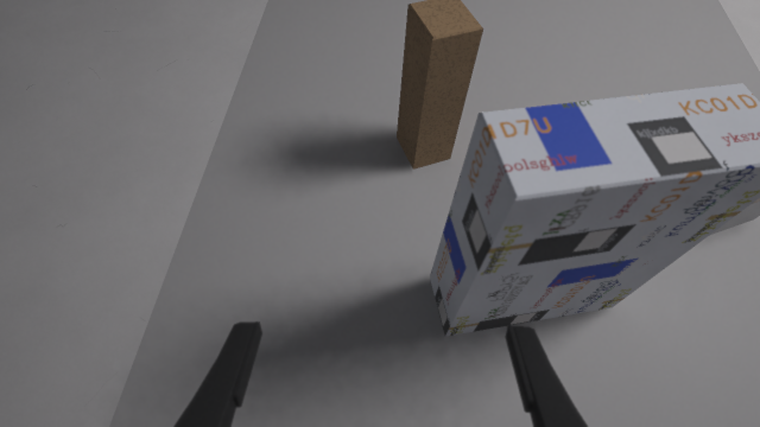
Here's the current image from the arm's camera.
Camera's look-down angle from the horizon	58°
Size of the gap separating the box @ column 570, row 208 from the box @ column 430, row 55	2.9in
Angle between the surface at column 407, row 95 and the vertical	0°
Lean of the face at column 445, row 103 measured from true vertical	0°
